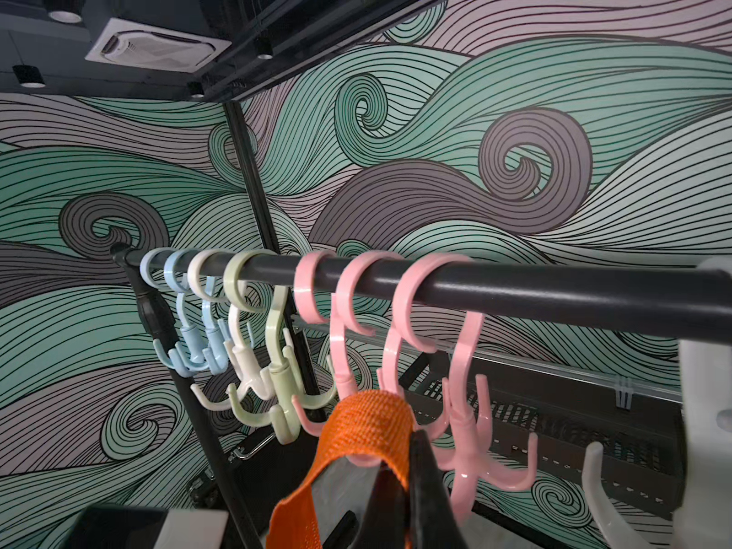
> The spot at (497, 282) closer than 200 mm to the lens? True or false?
True.
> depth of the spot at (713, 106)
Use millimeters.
299 mm.
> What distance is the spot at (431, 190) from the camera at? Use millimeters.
555 mm.
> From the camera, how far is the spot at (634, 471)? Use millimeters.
323 mm.
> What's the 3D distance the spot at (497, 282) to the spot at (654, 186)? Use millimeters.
417 mm.
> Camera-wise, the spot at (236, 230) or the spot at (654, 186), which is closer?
The spot at (654, 186).
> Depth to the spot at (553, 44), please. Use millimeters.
374 mm.
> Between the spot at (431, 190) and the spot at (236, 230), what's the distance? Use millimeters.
550 mm.
